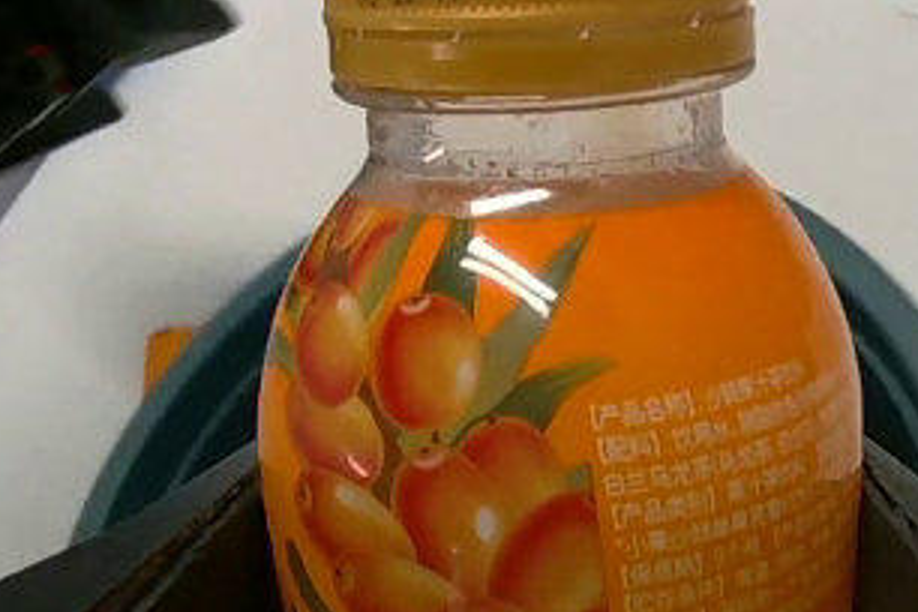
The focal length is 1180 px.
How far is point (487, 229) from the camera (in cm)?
10.3
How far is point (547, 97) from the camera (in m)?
0.101
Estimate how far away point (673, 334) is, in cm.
10.2
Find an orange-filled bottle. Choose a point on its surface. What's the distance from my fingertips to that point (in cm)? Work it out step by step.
Where the fingertips would meet: at (575, 457), depth ~ 14.9 cm
Orange-filled bottle: at (559, 442), depth ~ 9.8 cm
Ahead = object depth - fingertip depth = 9.8 - 14.9 = -5.1 cm
Right of the fingertips ~ 0.1 cm
Down from the fingertips ~ -0.7 cm
Distance = sqrt(ahead**2 + right**2 + down**2) = sqrt((-5.1)**2 + 0.1**2 + (-0.7)**2) = 5.1 cm
